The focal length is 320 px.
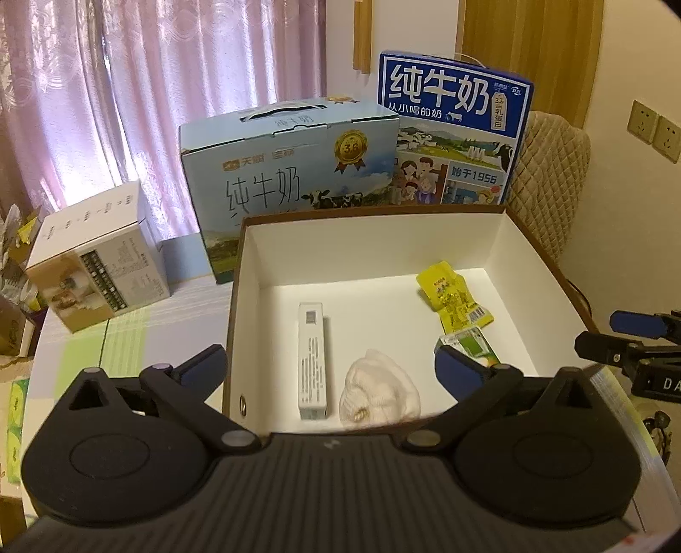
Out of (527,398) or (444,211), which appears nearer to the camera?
(527,398)

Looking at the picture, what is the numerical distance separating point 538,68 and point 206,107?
119.5cm

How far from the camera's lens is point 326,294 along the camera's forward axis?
44.0cm

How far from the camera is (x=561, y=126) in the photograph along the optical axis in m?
0.566

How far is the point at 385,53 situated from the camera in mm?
379

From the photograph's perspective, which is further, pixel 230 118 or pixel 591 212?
pixel 591 212

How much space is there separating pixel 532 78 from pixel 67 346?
1016 mm

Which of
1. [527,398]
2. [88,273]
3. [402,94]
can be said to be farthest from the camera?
[402,94]

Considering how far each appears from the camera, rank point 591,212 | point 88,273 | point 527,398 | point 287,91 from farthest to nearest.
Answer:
point 287,91 > point 591,212 > point 88,273 > point 527,398

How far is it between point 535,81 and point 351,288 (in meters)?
0.621

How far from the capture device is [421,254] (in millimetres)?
440

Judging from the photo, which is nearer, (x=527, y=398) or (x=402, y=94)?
(x=527, y=398)

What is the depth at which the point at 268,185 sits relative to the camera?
37.9 centimetres

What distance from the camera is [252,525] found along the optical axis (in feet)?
0.120

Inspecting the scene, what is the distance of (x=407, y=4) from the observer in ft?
1.628

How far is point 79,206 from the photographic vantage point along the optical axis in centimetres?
36.5

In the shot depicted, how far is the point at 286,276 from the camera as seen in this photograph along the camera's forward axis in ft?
1.432

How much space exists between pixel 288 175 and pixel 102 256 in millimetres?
266

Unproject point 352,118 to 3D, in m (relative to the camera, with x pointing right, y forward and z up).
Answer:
(0.024, 0.369, 0.192)

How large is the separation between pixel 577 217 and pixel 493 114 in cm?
65.9

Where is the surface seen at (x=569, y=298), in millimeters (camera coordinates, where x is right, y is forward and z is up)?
(263, 283, -31)

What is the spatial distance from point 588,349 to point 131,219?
459mm

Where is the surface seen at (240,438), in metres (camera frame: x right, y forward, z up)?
(-0.020, 0.059, -0.036)
